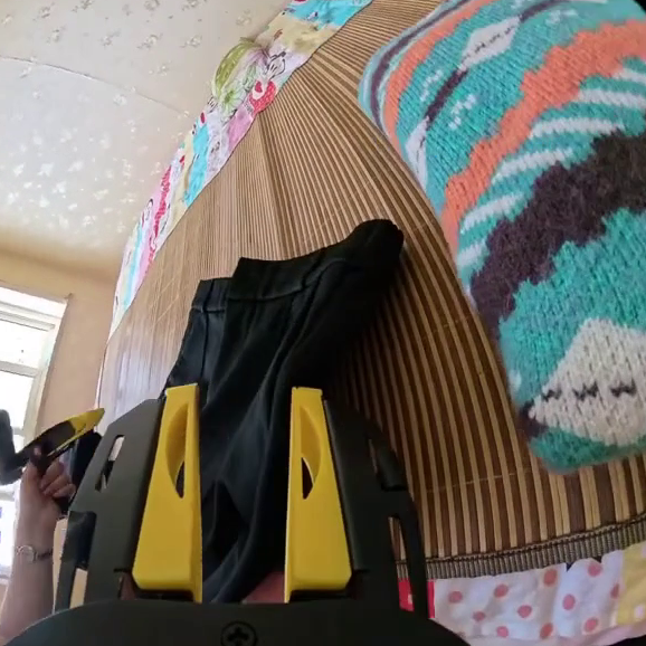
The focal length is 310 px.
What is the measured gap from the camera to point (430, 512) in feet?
0.582

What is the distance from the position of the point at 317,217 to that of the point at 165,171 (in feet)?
4.919

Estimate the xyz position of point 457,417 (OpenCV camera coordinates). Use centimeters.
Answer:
(9.1, 5.6, 19.4)

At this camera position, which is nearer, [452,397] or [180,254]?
[452,397]

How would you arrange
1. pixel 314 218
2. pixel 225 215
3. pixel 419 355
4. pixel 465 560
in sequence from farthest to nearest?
pixel 225 215 > pixel 314 218 > pixel 419 355 > pixel 465 560

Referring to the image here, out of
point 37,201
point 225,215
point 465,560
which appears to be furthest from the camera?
point 37,201

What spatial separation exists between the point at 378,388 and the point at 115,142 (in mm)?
1742

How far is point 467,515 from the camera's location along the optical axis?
162 millimetres

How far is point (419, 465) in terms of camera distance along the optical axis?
7.74 inches

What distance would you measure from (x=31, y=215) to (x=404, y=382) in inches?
88.07

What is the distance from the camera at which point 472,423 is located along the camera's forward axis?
18.7 cm

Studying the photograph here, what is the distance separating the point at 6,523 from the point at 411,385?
2124 millimetres

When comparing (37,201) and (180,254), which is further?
(37,201)

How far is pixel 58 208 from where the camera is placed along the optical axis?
1.390 meters

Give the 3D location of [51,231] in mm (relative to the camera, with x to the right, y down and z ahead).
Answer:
(-1649, -705, 1489)

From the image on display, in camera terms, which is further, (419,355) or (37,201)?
(37,201)

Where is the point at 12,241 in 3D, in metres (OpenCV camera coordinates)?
(-1.987, -0.709, 1.408)

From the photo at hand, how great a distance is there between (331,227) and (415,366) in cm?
19.2

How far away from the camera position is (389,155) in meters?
0.330

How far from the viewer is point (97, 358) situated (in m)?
1.628

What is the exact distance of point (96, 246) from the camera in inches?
66.86

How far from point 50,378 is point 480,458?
2.076 metres

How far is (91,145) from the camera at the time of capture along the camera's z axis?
1203 mm
